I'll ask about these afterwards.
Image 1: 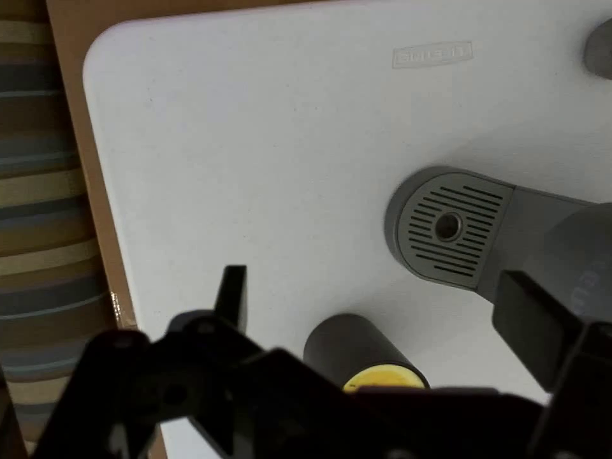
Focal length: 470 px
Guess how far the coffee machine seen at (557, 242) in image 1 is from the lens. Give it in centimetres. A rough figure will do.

26 cm

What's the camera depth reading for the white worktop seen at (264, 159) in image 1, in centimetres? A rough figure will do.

42 cm

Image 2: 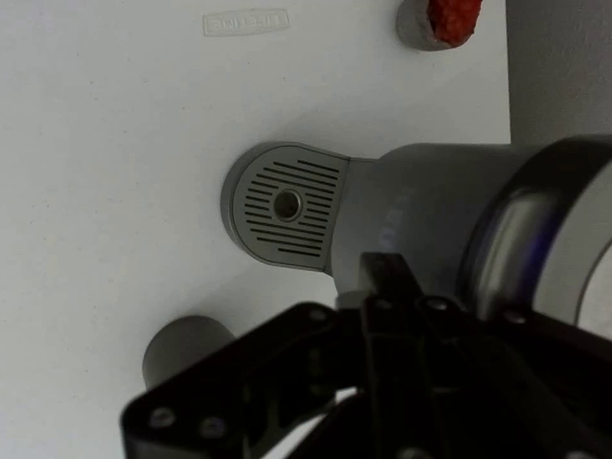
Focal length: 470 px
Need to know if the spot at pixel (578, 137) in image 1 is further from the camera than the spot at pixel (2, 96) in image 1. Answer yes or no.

yes

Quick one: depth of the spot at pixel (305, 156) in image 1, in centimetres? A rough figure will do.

43 cm

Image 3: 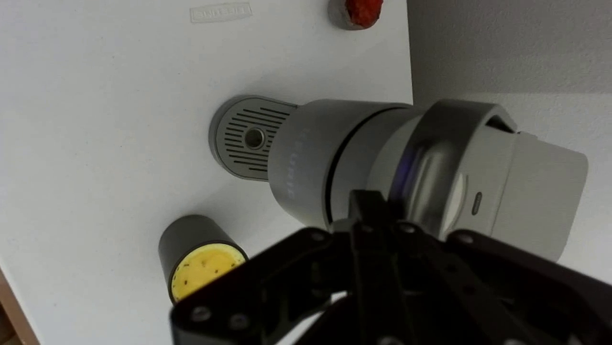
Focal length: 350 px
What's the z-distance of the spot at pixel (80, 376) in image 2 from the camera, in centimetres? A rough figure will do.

39 cm

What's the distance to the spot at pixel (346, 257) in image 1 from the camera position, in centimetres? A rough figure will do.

46 cm

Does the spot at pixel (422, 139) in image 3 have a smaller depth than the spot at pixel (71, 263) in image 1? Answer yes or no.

yes

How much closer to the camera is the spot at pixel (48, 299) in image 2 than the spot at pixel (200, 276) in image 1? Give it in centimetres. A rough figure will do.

7 cm

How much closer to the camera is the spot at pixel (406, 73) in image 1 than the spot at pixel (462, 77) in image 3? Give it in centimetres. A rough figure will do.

32 cm

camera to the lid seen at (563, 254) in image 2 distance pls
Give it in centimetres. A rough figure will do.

15 cm

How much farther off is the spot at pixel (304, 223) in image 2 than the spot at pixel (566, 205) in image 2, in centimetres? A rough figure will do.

27 cm

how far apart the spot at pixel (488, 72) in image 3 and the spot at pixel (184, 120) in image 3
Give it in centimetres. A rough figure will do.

60 cm

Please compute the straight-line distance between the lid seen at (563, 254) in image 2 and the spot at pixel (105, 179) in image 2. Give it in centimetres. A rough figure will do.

33 cm

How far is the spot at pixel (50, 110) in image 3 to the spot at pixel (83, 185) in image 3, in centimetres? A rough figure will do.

9 cm

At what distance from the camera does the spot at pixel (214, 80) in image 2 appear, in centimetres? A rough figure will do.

39 cm

